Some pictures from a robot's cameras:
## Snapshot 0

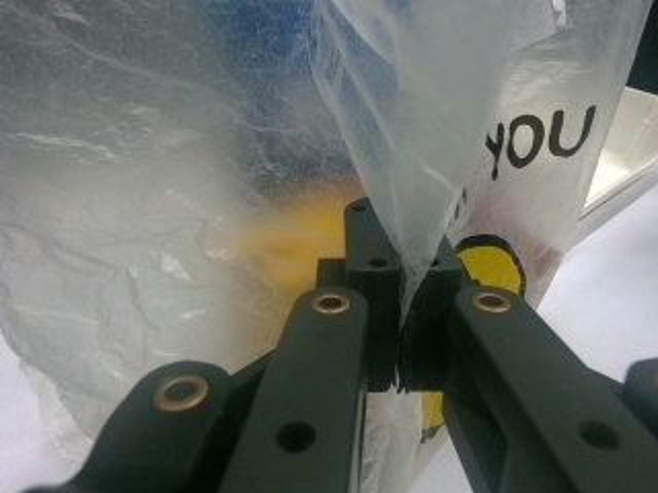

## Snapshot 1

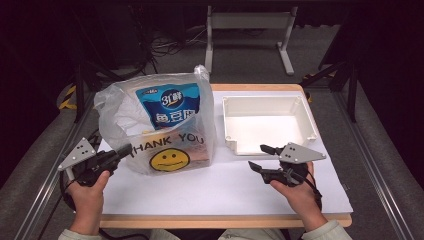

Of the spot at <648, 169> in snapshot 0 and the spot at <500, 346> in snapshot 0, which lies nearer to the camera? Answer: the spot at <500, 346> in snapshot 0
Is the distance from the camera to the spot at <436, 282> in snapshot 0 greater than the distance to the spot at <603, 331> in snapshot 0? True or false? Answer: false
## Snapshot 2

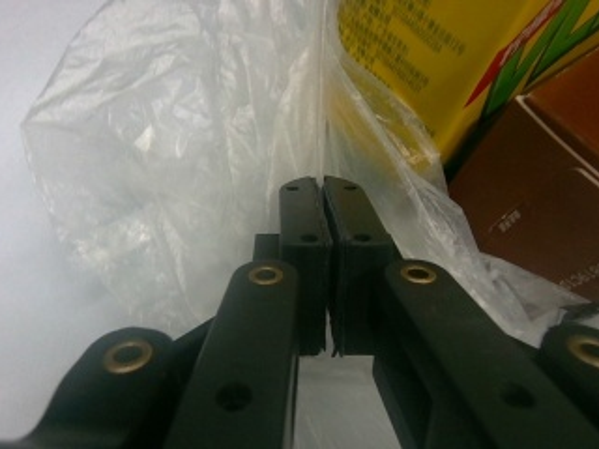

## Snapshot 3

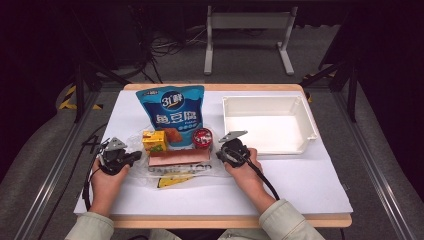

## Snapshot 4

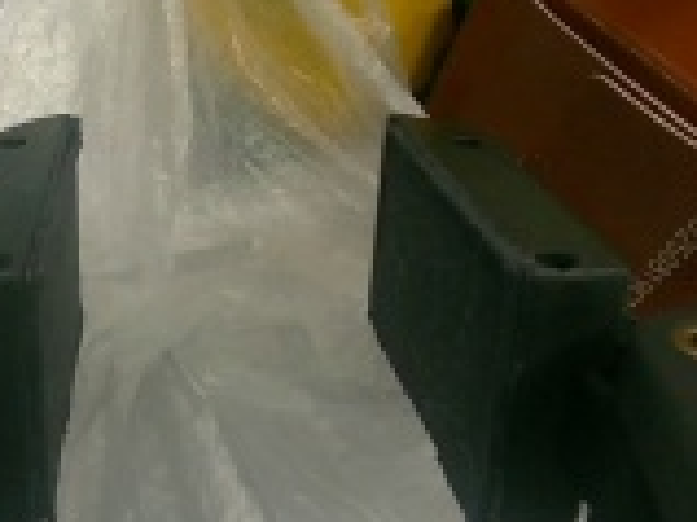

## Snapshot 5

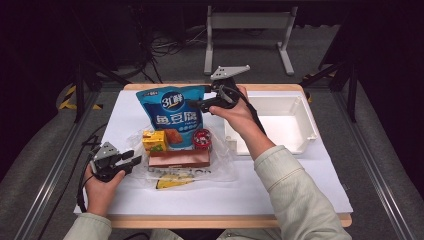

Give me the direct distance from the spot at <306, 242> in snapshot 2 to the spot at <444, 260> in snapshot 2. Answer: approximately 1.6 inches
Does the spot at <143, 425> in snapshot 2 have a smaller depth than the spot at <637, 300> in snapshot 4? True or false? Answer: true
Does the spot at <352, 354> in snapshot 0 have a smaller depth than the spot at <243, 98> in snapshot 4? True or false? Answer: true
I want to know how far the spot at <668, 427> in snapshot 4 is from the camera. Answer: approximately 2.8 inches
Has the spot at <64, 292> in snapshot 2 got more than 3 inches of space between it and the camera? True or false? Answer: true
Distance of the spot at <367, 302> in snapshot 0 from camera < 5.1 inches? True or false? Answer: true
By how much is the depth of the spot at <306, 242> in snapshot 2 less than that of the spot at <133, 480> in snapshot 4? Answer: 1.8 inches
